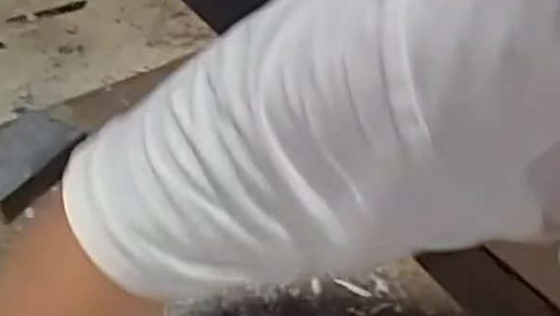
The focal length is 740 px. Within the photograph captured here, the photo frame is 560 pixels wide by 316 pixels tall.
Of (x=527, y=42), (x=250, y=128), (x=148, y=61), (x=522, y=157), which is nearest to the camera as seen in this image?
(x=527, y=42)

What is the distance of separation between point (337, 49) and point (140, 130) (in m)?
0.10

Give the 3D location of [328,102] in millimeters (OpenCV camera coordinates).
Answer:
(16, -19, 264)

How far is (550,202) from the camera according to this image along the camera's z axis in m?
0.27

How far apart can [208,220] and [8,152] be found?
15.52 inches

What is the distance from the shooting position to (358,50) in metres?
0.25

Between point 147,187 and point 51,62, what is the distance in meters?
0.54

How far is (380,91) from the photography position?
250 mm

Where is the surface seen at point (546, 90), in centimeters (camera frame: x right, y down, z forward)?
(7.5, -1.9, 22.2)

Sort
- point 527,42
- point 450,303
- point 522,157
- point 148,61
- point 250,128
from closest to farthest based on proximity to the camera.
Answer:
point 527,42
point 522,157
point 250,128
point 450,303
point 148,61

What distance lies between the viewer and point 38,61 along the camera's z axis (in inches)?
31.45

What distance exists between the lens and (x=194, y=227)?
303mm

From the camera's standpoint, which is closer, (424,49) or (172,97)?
(424,49)

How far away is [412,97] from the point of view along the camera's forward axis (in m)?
0.24

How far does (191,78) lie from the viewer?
0.969ft

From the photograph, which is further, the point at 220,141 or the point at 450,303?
the point at 450,303

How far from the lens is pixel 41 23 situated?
2.834ft

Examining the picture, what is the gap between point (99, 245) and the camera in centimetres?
30.4

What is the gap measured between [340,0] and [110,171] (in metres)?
0.12

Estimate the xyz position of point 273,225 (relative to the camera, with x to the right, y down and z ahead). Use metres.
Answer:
(-0.003, 0.027, 0.301)

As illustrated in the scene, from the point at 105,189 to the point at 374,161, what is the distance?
4.42 inches

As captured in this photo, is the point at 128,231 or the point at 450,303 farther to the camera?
the point at 450,303

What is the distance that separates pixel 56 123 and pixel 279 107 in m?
0.42
